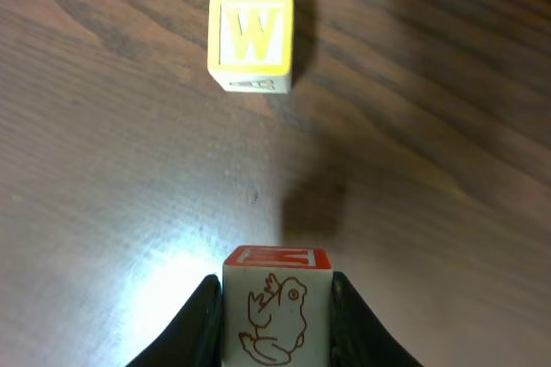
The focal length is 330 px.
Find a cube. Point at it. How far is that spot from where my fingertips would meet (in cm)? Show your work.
Where the fingertips would meet: pixel (269, 303), depth: about 9.5 cm
Cube: pixel (277, 276), depth: about 8.4 cm
Forward = object depth - fingertip depth = 8.4 - 9.5 = -1.1 cm
Right of the fingertips: about 0.2 cm
Down from the fingertips: about -1.1 cm
Total distance = sqrt(forward^2 + right^2 + down^2) = sqrt((-1.1)^2 + 0.2^2 + (-1.1)^2) = 1.6 cm
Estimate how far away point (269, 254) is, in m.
0.103
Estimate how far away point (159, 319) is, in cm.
15.7
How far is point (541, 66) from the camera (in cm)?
14.1
